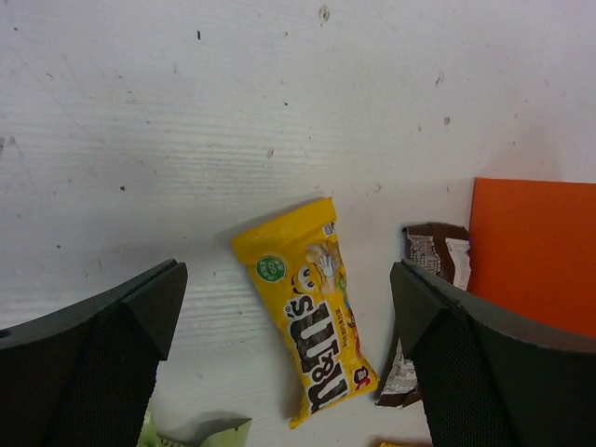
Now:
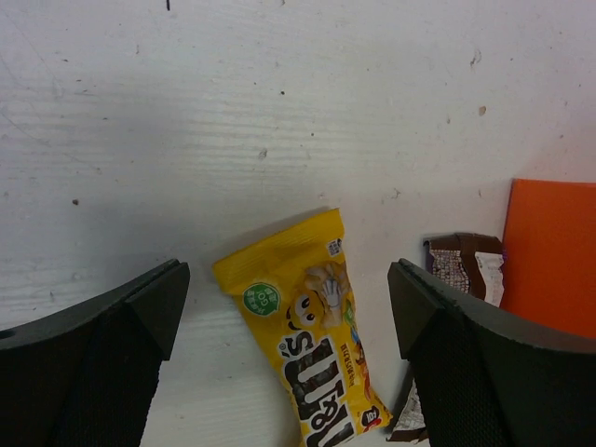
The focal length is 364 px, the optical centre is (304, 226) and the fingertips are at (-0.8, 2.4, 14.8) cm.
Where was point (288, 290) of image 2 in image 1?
[292, 262]
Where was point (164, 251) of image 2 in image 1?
[189, 231]
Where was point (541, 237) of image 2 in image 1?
[499, 224]
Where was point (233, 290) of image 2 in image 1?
[247, 260]
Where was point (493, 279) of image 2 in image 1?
[461, 261]
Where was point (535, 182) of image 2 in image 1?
[494, 180]
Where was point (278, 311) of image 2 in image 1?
[285, 278]
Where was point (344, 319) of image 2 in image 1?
[337, 288]
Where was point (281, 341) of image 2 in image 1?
[287, 304]
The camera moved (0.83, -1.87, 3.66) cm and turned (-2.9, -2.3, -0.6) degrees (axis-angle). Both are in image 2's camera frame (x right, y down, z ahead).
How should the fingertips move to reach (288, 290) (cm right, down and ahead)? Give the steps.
Same point in image 1: (292, 262)
Lens distortion: small
With the camera's turn undone = (292, 262) rotated by (2.9, 2.3, 0.6) degrees = (306, 243)
Shift in y = 243 − 290 = -47 px
Pixels from centre = 243 − 226 = 17 px
Depth = (focal length × move down − pixels from centre × move ahead) ÷ shift = (364 × (-1.87) − 17 × 3.66) ÷ (-47) = (-680.68 − 62.22) ÷ (-47) = -742.9 ÷ (-47) = 15.8 cm
Right of the camera = (x − centre x) × depth ÷ focal length = (288 − 304) × 15.8 ÷ 364 = -0.7 cm
Down from the camera = (y − centre y) × depth ÷ focal length = (290 − 226) × 15.8 ÷ 364 = 2.8 cm
Offset = (right, down, depth) − fingertips = (-0.7, 2.8, 15.8) − (-0.8, 2.4, 14.8) = (0.1, 0.4, 1.0) cm
Would closing now pinch that exact spot? yes
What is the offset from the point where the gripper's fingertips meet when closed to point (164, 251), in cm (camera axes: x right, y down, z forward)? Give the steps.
Same point in image 1: (189, 231)
Lens distortion: small
With the camera's turn undone = (189, 231) rotated by (2.9, 2.3, 0.6) degrees = (205, 212)
Shift in x = 205 − 164 = 41 px
Pixels from centre = 205 − 304 = -99 px
Depth = (focal length × move right − pixels from centre × move ahead) ÷ shift = (364 × 0.83 − (-99) × 3.66) ÷ 41 = (302.12 − (-362.34)) ÷ 41 = 664.46 ÷ 41 = 16.2 cm
Right of the camera = (x − centre x) × depth ÷ focal length = (164 − 304) × 16.2 ÷ 364 = -6.2 cm
Down from the camera = (y − centre y) × depth ÷ focal length = (251 − 226) × 16.2 ÷ 364 = 1.1 cm
Offset = (right, down, depth) − fingertips = (-6.2, 1.1, 16.2) − (-0.8, 2.4, 14.8) = (-5.4, -1.3, 1.4) cm
Would closing now pinch that exact spot? no
